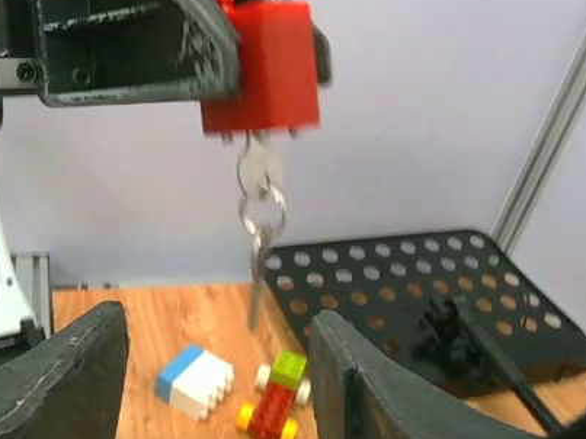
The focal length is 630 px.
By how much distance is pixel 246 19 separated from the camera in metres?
0.148

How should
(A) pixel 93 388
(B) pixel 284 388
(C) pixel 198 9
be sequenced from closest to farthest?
1. (A) pixel 93 388
2. (C) pixel 198 9
3. (B) pixel 284 388

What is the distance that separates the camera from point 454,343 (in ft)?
2.549

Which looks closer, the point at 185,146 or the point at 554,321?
the point at 185,146

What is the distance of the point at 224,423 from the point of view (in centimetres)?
65.0

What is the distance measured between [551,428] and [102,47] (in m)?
0.612

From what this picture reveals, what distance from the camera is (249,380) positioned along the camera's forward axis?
71.3 cm

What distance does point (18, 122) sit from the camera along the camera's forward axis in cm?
70.8

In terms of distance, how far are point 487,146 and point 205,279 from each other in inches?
18.25

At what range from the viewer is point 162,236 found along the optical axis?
33.81 inches

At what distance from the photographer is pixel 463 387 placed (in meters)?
0.748

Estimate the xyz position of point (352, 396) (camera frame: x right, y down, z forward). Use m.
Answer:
(0.008, 0.025, 0.089)

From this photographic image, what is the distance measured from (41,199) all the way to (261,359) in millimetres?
342

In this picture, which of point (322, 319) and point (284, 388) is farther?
point (284, 388)

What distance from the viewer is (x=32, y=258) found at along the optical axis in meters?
0.794

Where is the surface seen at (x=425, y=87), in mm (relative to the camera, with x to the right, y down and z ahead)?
(176, -177, 867)

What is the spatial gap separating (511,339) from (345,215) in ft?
0.938

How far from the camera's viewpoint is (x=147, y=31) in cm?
16.9

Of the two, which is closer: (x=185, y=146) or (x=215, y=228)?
(x=185, y=146)

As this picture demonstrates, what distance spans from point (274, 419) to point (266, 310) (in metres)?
0.210

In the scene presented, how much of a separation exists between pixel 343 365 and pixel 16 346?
0.456 meters

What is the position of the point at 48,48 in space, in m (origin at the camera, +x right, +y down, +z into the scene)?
(-0.075, -0.052, 0.187)

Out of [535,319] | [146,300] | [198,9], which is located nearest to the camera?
[198,9]
